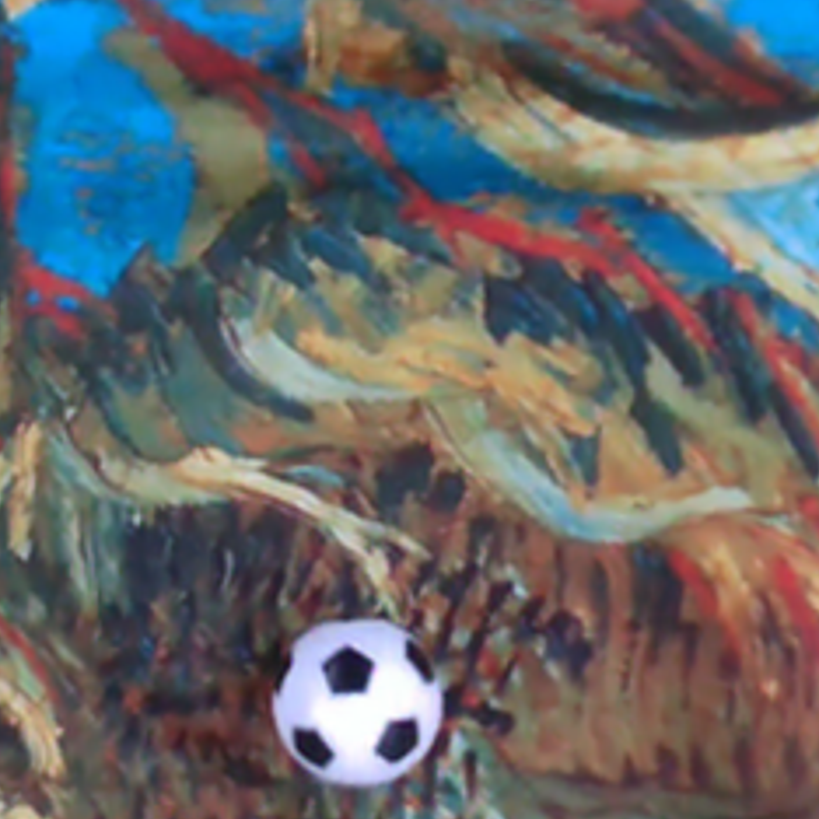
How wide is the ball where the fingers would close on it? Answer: approx. 1.4 in
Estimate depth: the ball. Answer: approx. 12.7 in
